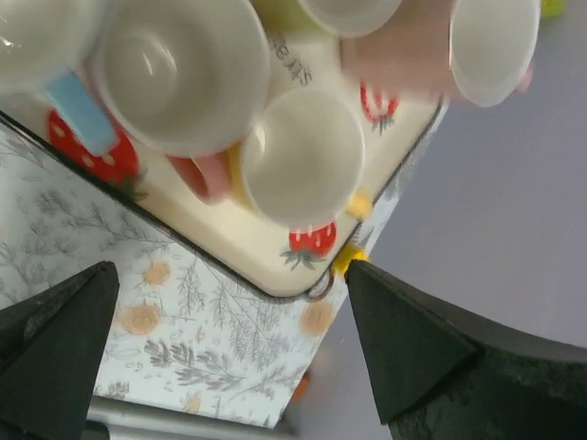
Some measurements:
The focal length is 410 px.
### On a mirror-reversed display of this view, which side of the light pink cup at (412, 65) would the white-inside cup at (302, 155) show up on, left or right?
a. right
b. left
a

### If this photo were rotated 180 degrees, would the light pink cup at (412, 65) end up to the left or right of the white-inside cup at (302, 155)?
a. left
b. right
a

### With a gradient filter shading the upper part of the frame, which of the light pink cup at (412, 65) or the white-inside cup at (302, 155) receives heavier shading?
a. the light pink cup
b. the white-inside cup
a

